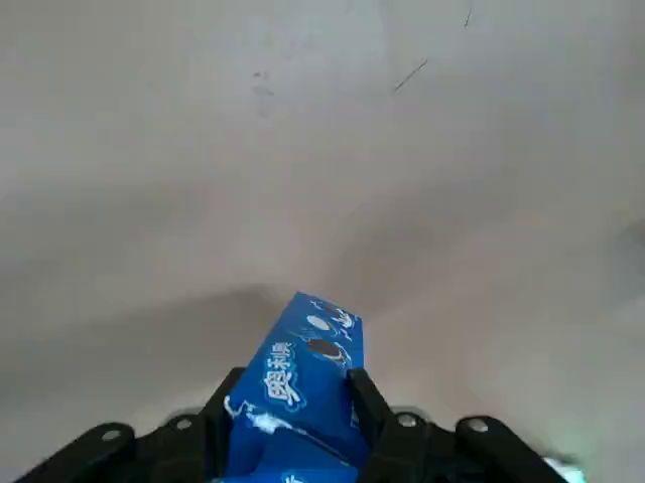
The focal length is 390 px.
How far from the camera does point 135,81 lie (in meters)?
0.272

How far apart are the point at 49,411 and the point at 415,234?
0.354m

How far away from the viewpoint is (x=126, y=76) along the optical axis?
0.269 metres

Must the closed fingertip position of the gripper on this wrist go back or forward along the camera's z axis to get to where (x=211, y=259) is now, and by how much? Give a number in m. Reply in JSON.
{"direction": "forward", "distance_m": 0.170}

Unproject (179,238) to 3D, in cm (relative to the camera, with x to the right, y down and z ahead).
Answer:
(-11.6, -0.4, 31.3)

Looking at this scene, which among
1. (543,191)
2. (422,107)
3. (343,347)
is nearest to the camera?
(343,347)

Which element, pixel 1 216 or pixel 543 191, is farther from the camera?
pixel 543 191

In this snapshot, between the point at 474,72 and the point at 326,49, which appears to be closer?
the point at 326,49

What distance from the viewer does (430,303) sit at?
410mm

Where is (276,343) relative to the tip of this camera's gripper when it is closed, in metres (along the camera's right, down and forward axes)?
(-0.010, -0.014, 0.000)

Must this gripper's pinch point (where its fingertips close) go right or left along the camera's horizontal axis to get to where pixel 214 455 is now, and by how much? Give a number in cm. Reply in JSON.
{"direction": "left", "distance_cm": 2.2}

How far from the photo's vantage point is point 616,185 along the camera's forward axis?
0.443 m

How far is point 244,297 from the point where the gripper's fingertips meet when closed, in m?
0.199

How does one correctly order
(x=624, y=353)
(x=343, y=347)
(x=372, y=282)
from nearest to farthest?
(x=343, y=347) < (x=372, y=282) < (x=624, y=353)

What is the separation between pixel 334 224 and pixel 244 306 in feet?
0.354

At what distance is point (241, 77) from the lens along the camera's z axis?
29.1 centimetres

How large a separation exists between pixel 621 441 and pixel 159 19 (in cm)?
81.1

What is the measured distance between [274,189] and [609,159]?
37.5 centimetres

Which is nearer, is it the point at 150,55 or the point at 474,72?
the point at 150,55

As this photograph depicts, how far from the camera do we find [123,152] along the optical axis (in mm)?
282

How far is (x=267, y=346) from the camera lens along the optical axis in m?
0.152

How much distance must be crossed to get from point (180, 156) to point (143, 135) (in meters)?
0.029

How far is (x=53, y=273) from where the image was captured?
0.956ft

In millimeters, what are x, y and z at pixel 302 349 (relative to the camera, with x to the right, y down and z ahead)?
(-8, 42, 155)

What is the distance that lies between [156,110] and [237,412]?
0.794 ft

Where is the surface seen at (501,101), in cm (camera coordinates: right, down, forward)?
(16.7, -13.4, 36.5)

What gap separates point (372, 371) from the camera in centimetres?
41.4
